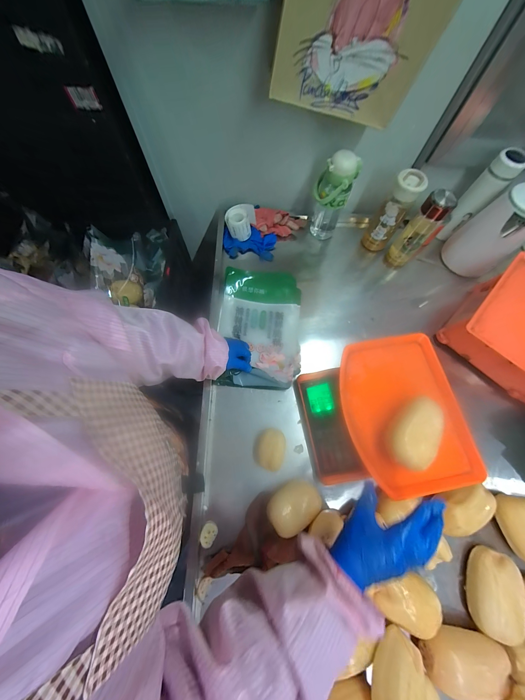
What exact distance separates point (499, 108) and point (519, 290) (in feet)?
1.273

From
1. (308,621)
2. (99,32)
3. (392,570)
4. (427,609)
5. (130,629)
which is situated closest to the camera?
(130,629)

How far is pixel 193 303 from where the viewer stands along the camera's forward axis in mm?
795

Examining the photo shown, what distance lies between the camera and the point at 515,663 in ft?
1.314

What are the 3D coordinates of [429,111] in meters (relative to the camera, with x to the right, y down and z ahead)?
(0.363, -0.520, 0.516)

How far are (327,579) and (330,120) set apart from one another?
80.7 cm

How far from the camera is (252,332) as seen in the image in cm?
62.7

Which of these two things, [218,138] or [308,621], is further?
[218,138]

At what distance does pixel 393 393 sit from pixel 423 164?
60.4cm

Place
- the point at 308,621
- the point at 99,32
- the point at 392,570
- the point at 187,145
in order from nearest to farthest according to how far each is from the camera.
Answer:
the point at 308,621
the point at 392,570
the point at 99,32
the point at 187,145

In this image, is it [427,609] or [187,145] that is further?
[187,145]

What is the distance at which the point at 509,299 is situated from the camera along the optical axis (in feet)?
1.792

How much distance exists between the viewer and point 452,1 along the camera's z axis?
1.116 feet

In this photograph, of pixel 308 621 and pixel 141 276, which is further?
pixel 141 276

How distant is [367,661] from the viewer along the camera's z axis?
0.384 m

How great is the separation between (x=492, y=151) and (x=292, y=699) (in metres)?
1.081

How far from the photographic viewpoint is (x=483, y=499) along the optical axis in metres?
0.466

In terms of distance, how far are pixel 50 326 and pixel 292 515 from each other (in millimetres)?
462

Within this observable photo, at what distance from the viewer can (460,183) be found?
2.188 feet

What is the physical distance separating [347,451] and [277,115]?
27.97 inches

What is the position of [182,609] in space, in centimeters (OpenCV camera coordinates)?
(-9.9, 32.2, 29.4)

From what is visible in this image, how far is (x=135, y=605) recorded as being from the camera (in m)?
0.200

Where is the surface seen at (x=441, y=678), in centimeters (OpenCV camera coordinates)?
(29.1, 53.3, 38.5)
